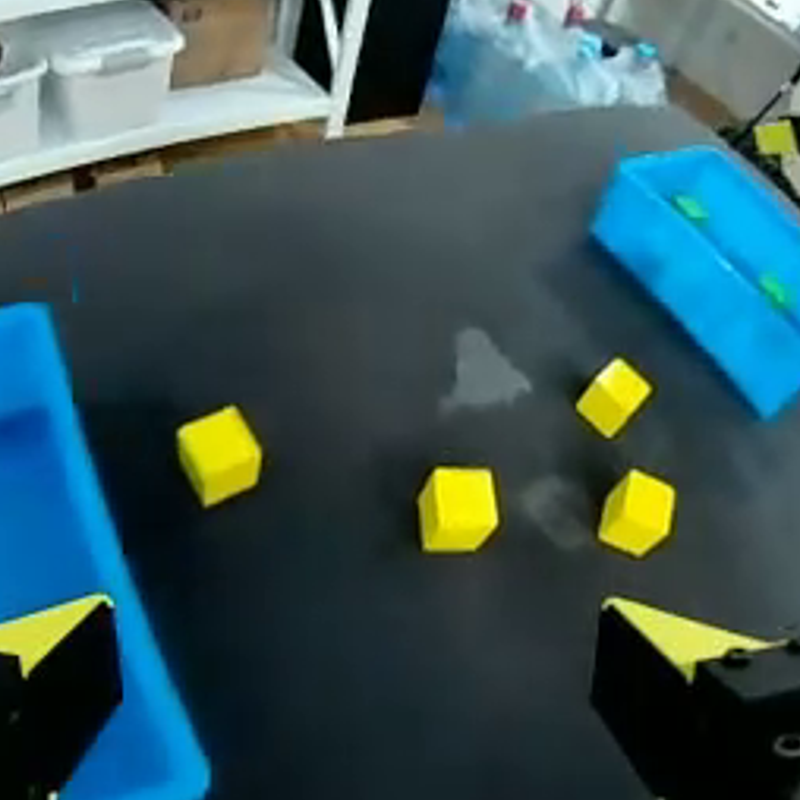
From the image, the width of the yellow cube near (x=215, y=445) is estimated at 1.4 in.
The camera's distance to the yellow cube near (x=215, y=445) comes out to 12.2 in.
